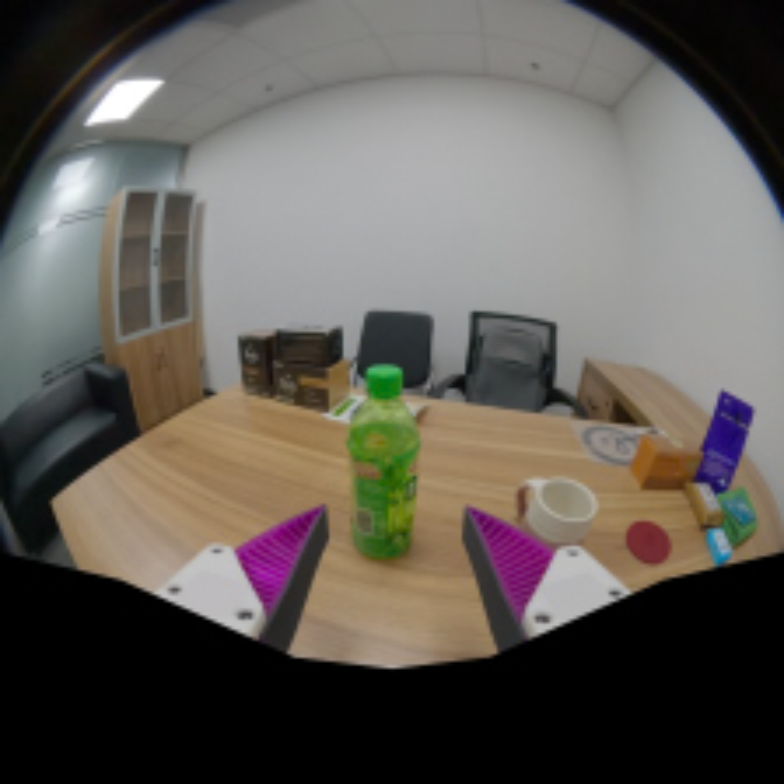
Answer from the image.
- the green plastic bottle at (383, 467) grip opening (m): 0.056
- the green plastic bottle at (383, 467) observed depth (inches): 10.2
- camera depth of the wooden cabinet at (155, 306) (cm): 190.1
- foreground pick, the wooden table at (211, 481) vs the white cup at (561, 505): white cup
